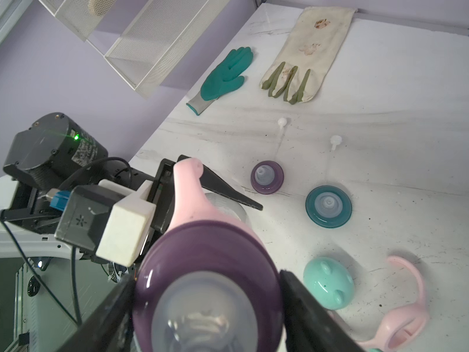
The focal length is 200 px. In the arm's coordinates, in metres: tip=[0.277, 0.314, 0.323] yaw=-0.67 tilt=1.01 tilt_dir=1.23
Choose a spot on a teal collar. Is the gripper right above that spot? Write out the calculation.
Teal collar: pixel (328, 206)
Spot straight below the gripper: (207, 284)
Offset right in the image ≈ 0.083 m
Offset up in the image ≈ 0.103 m
Image right, in the arm's axes = (cos(yaw), sin(yaw)) = (cos(-0.67), sin(-0.67)) = (0.784, -0.621)
Image up, in the arm's axes = (-sin(yaw), cos(yaw)) = (0.621, 0.784)
Move = offset right × image right + offset up × image up = 0.083 × (0.784, -0.621) + 0.103 × (0.621, 0.784) = (0.129, 0.029) m
New position = tip + move = (0.277, 0.314) + (0.129, 0.029) = (0.406, 0.343) m
Distance to move = √(0.129² + 0.029²) = 0.132 m
Lined up (within 0.02 m)? 0.132 ≥ 0.02, so no
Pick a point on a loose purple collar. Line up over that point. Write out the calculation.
Loose purple collar: pixel (267, 177)
Spot straight below the gripper: (207, 284)
Offset right in the image ≈ -0.007 m (measured in the arm's xy plane; from this camera angle, the point appears right of the landing spot)
Offset up in the image ≈ 0.170 m
Image right, in the arm's axes = (cos(yaw), sin(yaw)) = (cos(-0.67), sin(-0.67)) = (0.784, -0.621)
Image up, in the arm's axes = (-sin(yaw), cos(yaw)) = (0.621, 0.784)
Move = offset right × image right + offset up × image up = -0.007 × (0.784, -0.621) + 0.170 × (0.621, 0.784) = (0.100, 0.138) m
New position = tip + move = (0.277, 0.314) + (0.100, 0.138) = (0.377, 0.452) m
Distance to move = √(0.100² + 0.138²) = 0.170 m
Lined up before the move (within 0.02 m)? 0.170 ≥ 0.02, so no
